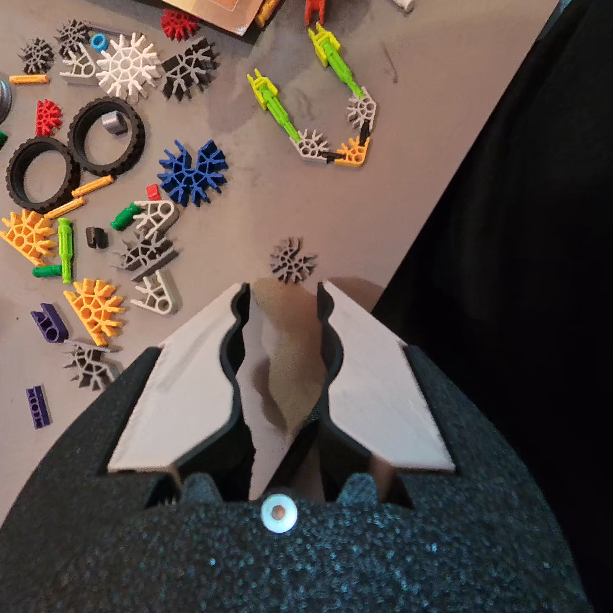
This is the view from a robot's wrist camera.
In this picture, how far from the camera is the grey connector @ column 292, row 260? Answer in a sentence.
=> I'd say 0.158 m.
Can you measure the desk @ column 276, row 209 to the grey connector @ column 292, row 260? Tell me briefly.
=> Roughly 0.029 m in a straight line.
The desk @ column 276, row 209 and the spot at pixel column 470, row 433: which one is nearer to the camera? Tell me briefly.
=> Going with the spot at pixel column 470, row 433.
What distance is there between the spot at pixel column 426, row 81 and the spot at pixel column 452, row 91? Answer in a sentence.
=> It comes to 0.014 m.
Of the two, the spot at pixel column 426, row 81 and the spot at pixel column 453, row 395, which one is farther back? Answer in a sentence.
=> The farther one is the spot at pixel column 426, row 81.
Of the two, the spot at pixel column 452, row 91 and the spot at pixel column 495, row 550, which is closest to the camera? Answer in a sentence.
=> The spot at pixel column 495, row 550 is closer.
Give the depth of the spot at pixel column 422, row 299 relative to the camera. Tell me briefly.
=> Around 0.159 m.
Say the depth of the spot at pixel column 309, row 390. Tell me briefly.
=> Maybe 0.150 m.
